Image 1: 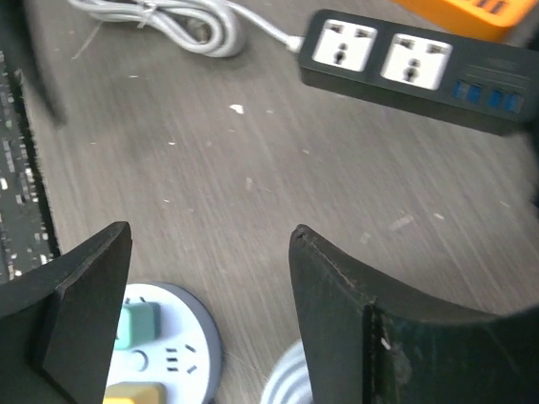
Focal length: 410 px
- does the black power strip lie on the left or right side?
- right
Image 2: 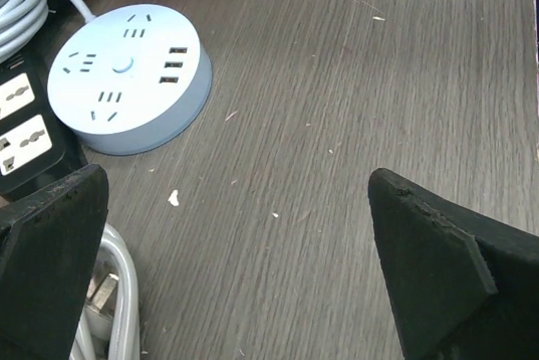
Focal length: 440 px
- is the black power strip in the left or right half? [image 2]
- left
